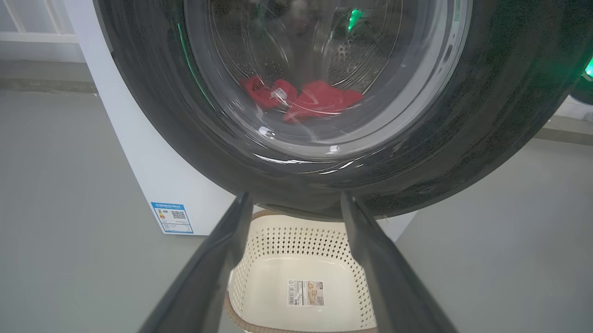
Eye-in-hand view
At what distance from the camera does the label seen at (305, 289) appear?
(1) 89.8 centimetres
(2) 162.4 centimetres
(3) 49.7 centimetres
(3) 49.7 centimetres
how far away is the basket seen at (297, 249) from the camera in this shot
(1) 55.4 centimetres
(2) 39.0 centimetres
(1) 55.4 centimetres
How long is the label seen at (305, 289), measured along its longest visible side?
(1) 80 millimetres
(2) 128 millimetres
(1) 80 millimetres
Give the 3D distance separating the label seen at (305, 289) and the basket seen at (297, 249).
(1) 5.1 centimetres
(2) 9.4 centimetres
(2) 9.4 centimetres
